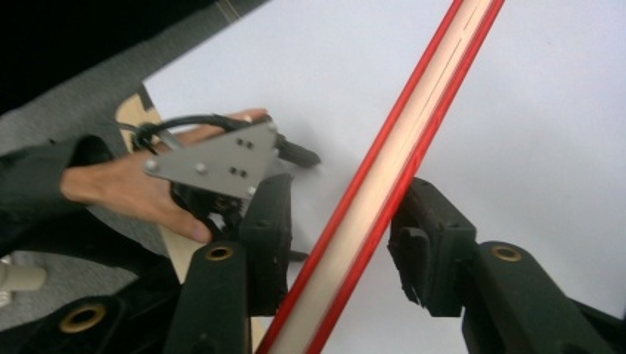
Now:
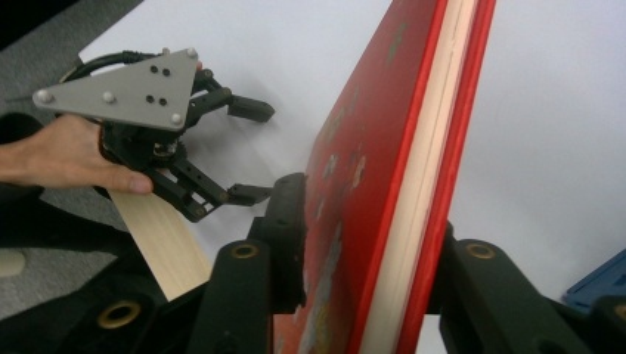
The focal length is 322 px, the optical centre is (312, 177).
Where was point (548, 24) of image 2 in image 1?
[578, 79]
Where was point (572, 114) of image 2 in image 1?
[606, 162]
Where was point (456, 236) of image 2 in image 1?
hidden
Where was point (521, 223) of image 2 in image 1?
[557, 265]
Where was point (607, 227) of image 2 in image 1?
out of view
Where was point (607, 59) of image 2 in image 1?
out of view
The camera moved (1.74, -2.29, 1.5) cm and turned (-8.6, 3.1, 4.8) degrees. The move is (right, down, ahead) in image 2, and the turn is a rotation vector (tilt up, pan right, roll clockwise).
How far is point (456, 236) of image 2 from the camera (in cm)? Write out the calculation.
In image 1: hidden, so can't triangulate
Estimated depth ≈ 27.3 cm
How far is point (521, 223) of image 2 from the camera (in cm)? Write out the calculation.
In image 1: (557, 265)
Lens distortion: small
Without the rotation = (557, 265) rotated by (8.6, -3.1, -4.8) degrees = (529, 194)
Shift in y = 194 - 223 = -29 px
Pixels from centre = 194 - 177 = 17 px
Depth = (focal length × move down - pixels from centre × move ahead) / shift = (322 × (-2.29) - 17 × 1.5) / (-29) = (-737.38 - 25.5) / (-29) = -762.88 / (-29) = 26.3 cm
